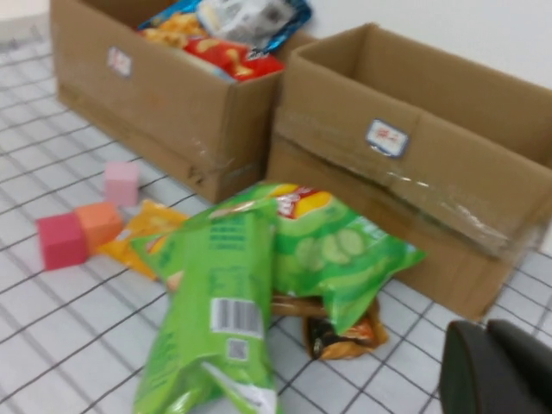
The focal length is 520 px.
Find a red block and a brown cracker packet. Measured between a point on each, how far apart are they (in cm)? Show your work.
Red block: pixel (62, 237), depth: about 47.6 cm
Brown cracker packet: pixel (366, 335), depth: about 45.2 cm
Offset in the image plane: about 28.4 cm
Depth offset = 47.6 - 45.2 = 2.4 cm
Total distance = sqrt(offset in the image plane^2 + depth offset^2) = sqrt(28.4^2 + 2.4^2) = 28.5 cm
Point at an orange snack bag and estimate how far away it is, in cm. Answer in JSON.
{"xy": [156, 219], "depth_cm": 52.2}
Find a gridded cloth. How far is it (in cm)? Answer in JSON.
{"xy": [79, 325], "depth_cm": 44.1}
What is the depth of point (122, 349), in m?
0.430
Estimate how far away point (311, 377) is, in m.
0.440
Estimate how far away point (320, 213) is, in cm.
45.6
